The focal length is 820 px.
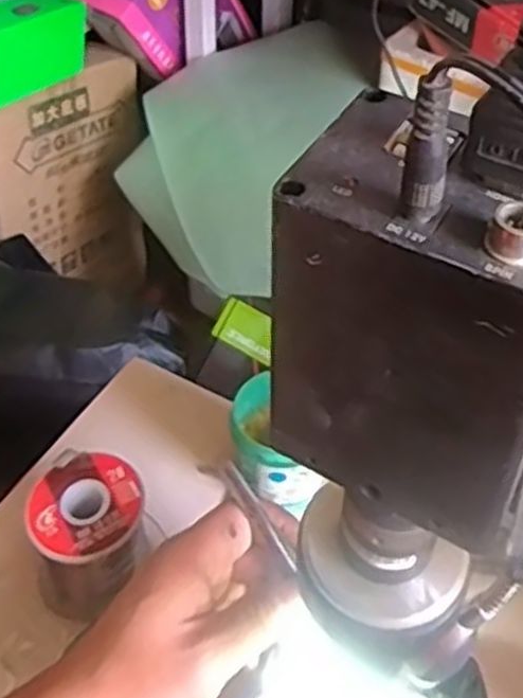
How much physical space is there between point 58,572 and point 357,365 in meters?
0.36

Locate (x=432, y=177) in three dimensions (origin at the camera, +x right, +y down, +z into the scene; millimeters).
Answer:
(33, -33, 154)

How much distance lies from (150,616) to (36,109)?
729 millimetres

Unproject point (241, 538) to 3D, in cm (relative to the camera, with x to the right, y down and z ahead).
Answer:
(-0.9, 8.8, 43.2)

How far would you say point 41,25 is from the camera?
0.91m

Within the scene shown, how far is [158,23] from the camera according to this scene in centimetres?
97.8

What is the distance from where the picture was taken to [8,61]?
2.944 feet

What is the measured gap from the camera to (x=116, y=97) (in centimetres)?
105.2

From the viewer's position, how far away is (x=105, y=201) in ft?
3.71

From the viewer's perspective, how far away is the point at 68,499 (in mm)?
485

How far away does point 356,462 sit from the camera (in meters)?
0.23

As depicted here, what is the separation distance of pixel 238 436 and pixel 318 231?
0.35 m

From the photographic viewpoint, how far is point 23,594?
1.650 feet

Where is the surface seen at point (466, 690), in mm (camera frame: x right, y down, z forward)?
(104, 165, 456)

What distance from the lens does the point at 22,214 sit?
1.03m
